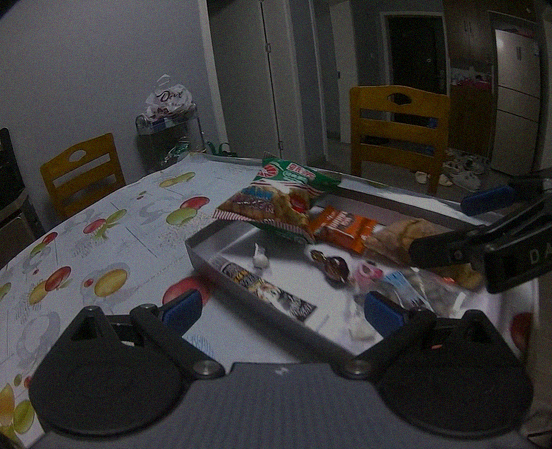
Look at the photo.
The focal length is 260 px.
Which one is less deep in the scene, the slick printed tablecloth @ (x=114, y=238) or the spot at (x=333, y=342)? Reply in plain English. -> The spot at (x=333, y=342), it seems.
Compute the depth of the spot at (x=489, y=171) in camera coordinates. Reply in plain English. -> It's roughly 212.0 cm from the lens.
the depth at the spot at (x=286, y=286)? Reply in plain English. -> Around 23.7 cm.
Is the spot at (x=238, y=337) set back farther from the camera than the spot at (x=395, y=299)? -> Yep.
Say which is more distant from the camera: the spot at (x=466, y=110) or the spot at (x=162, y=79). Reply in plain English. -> The spot at (x=466, y=110), by depth.
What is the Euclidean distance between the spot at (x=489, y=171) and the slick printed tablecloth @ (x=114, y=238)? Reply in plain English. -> I'd say 322.8 cm.
